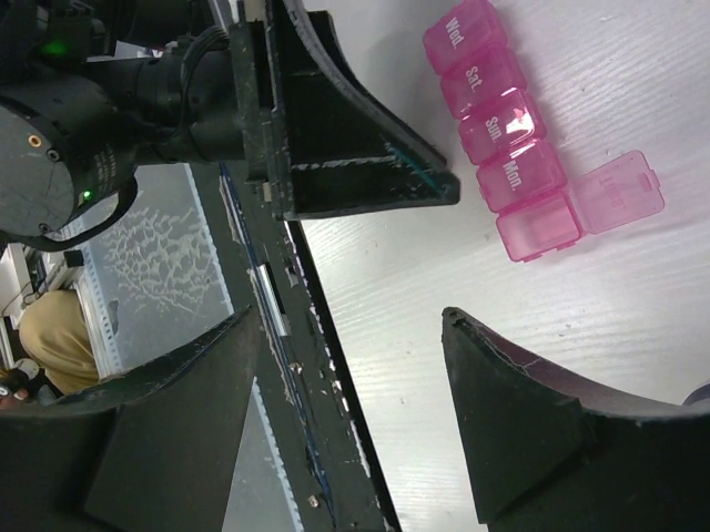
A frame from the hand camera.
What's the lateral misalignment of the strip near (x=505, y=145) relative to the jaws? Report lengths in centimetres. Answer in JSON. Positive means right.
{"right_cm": 8.0}
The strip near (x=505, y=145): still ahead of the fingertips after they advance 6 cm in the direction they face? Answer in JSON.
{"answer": true}
